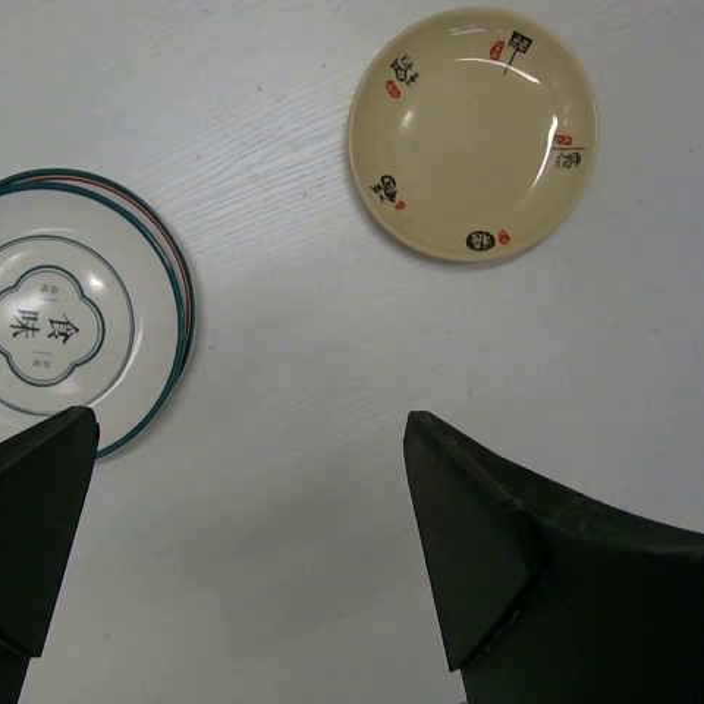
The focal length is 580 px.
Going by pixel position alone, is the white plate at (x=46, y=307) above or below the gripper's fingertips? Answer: In the photo, the white plate at (x=46, y=307) is above the gripper's fingertips.
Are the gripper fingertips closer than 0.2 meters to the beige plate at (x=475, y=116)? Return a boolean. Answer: false
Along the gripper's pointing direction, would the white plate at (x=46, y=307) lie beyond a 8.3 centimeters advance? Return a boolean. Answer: true
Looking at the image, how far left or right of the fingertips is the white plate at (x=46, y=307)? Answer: Around 13.9 centimeters to the left.
